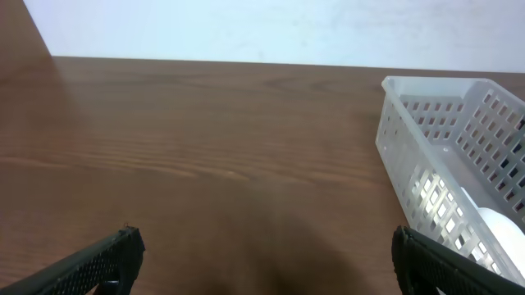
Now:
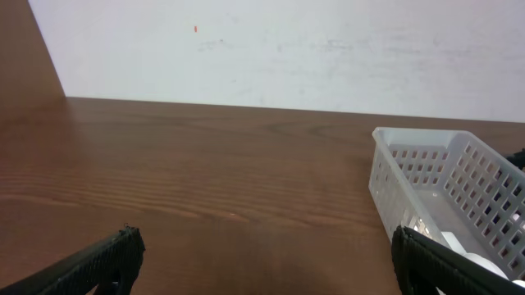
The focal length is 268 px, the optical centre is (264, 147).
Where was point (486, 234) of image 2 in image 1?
[500, 189]
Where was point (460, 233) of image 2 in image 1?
[472, 188]
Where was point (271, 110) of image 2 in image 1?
[272, 65]
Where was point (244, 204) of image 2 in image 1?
[243, 162]
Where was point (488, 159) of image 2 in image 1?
[510, 108]
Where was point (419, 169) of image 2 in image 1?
[431, 122]
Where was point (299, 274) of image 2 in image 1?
[301, 232]
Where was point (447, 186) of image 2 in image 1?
[460, 140]
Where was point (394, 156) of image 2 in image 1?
[406, 107]
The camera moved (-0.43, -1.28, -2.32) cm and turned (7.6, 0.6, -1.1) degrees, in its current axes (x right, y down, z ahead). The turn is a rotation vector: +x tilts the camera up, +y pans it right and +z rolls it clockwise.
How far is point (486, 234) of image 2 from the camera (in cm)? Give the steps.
Same point in image 1: (500, 189)
Lens distortion: small
With the camera's turn undone = (500, 189) rotated by (-7.6, -0.6, 1.1) degrees = (501, 231)
Disparity in x = 501 - 486 = 15 px
Pixels from centre = 501 - 264 = 237 px
Depth = (focal length · move right - pixels from centre · move ahead) / disparity = (268 · (-0.43) - 237 · (-2.32)) / 15 = (-115.24 - (-549.84)) / 15 = 434.6 / 15 = 29.0 cm
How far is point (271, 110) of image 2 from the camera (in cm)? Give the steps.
Same point in image 1: (272, 65)
Lens distortion: small
With the camera's turn undone = (272, 65) rotated by (-7.6, -0.6, 1.1) degrees = (270, 103)
Disparity in y = 103 - 110 = -7 px, too small to triangulate
Depth ≈ 60.8 cm
